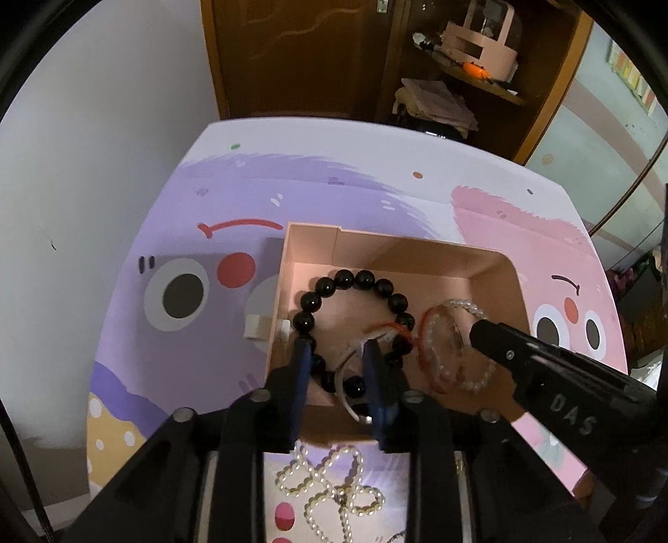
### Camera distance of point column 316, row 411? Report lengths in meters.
Roughly 0.151 m from the viewpoint.

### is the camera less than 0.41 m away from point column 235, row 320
Yes

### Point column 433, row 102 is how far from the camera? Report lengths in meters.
Close to 0.782 m.

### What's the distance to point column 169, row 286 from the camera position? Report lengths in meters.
I'd estimate 0.189 m.

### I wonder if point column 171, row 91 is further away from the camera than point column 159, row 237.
Yes

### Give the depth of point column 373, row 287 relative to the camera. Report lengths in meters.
0.191 m.

